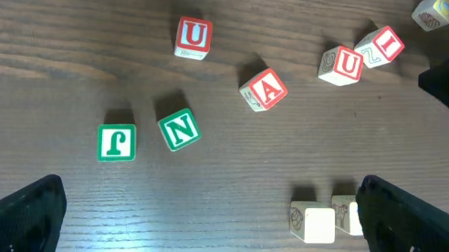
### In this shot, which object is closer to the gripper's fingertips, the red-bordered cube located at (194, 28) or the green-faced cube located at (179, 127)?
the green-faced cube

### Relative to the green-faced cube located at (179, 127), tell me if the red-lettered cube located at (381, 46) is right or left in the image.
right

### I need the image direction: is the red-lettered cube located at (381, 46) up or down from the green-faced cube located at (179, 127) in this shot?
up

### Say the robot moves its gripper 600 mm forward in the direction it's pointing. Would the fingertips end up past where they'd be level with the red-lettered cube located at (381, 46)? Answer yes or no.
yes

